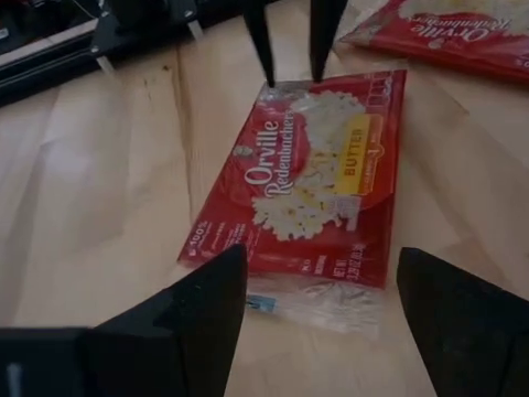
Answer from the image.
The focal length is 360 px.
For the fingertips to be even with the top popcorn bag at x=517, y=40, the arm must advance 15.7 cm.
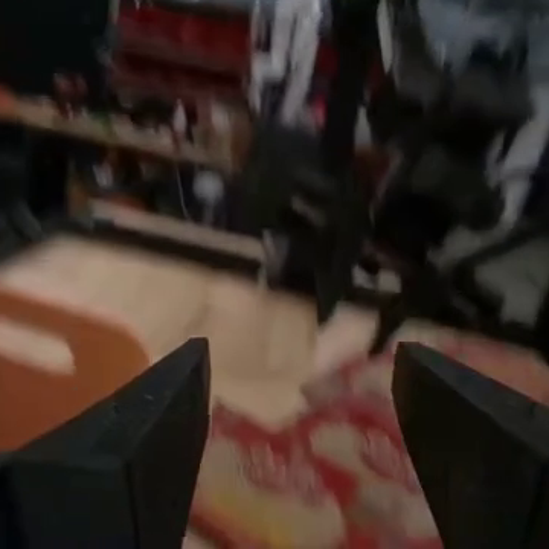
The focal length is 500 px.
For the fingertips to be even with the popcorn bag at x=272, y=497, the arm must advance 17.1 cm.
